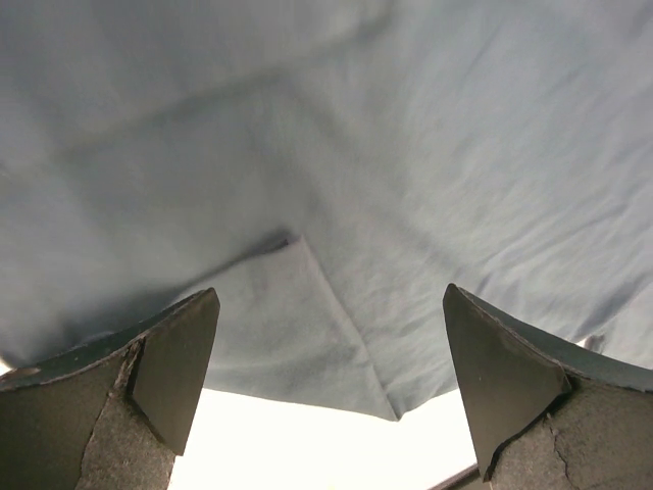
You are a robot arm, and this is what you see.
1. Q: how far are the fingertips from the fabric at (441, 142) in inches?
About 4.2 in.
